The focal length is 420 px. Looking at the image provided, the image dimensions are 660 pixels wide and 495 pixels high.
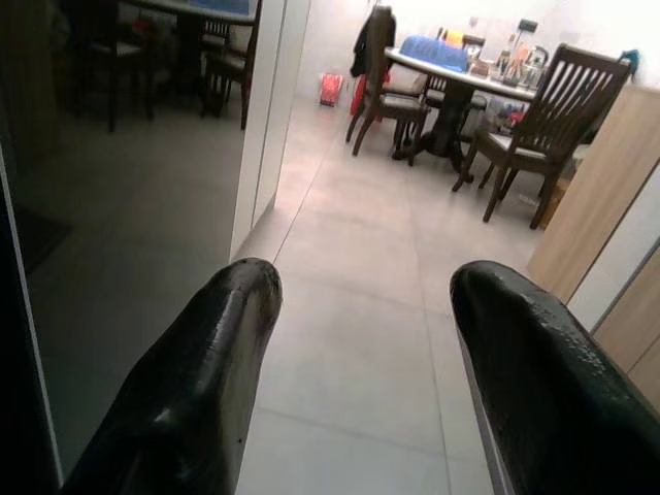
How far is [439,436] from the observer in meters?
1.024

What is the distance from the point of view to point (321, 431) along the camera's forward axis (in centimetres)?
96.3

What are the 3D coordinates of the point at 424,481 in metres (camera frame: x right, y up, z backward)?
(0.217, -0.529, -0.923)

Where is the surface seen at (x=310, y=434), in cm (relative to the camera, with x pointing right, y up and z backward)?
(-3.9, -43.6, -95.0)

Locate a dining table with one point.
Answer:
(464,72)

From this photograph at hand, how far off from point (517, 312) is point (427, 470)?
3.361 feet

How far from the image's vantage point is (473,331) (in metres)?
0.090

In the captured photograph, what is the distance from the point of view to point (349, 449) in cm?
94.4

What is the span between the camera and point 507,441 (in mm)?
73

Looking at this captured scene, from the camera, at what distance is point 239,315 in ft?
0.238

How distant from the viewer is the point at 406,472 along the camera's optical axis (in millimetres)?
929

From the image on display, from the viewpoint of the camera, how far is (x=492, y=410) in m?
0.080
